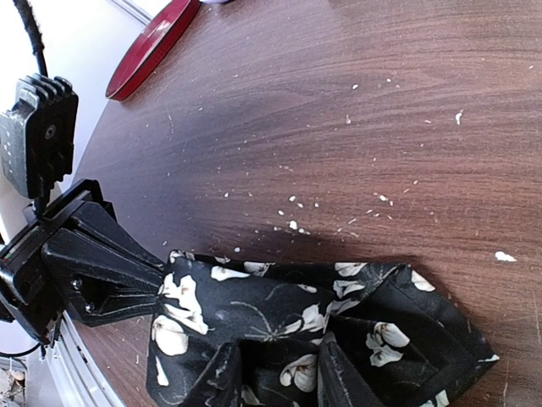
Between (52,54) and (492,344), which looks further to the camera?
(52,54)

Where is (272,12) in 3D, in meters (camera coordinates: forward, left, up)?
(0.262, 0.003, 0.202)

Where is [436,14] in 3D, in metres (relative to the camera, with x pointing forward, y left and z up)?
(0.140, -0.106, 0.122)

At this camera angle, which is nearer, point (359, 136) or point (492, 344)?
point (492, 344)

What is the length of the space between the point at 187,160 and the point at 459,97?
0.689 feet

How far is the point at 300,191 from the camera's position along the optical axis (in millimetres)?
158

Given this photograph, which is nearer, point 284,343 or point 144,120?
point 284,343

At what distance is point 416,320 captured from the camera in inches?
3.62

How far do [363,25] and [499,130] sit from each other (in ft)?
0.41

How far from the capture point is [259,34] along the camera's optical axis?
0.26 metres

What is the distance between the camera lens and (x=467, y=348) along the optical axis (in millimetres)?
78

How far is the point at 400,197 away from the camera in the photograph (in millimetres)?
122

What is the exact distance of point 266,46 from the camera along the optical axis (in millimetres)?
239

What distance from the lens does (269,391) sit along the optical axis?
0.08 meters

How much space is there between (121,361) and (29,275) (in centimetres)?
14.9

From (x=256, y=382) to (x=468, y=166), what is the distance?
0.12 meters

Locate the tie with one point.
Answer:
[296,315]

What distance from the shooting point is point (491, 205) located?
95 millimetres
